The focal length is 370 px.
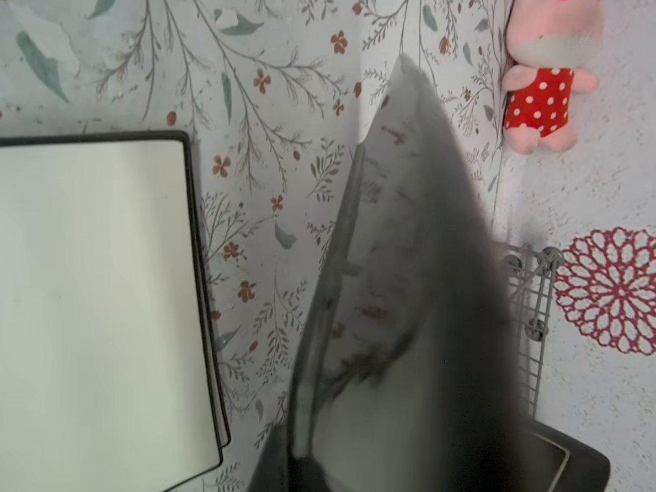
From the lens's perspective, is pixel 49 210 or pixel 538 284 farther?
pixel 538 284

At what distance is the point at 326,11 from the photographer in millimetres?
278

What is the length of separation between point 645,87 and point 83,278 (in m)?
0.604

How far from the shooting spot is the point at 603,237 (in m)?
0.524

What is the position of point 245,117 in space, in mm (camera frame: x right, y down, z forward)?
(-58, -84, 254)

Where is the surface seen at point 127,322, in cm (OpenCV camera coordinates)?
(-11.1, 3.9, 20.3)

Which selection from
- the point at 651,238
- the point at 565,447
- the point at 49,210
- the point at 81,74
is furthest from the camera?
the point at 651,238

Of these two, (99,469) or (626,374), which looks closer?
(99,469)

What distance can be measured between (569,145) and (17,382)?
59.6 centimetres

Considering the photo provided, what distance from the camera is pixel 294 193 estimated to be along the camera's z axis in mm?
301

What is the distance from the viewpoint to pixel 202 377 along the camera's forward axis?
240mm

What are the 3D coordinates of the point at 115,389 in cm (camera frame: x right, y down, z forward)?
(-12.0, 7.5, 20.7)

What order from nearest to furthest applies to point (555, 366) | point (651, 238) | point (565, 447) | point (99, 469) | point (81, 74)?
1. point (81, 74)
2. point (99, 469)
3. point (565, 447)
4. point (651, 238)
5. point (555, 366)

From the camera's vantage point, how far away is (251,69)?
0.816ft

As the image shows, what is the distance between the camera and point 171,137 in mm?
194

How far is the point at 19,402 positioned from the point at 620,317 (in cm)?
66.6

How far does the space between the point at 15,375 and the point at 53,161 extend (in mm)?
97

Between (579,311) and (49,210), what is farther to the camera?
(579,311)

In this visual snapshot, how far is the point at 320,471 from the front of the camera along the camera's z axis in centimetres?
7.8

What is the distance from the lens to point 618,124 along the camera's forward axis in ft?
1.570

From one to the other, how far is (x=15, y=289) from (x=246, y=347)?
0.170 metres

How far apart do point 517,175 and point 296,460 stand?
60.0cm

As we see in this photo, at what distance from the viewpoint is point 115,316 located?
198 mm
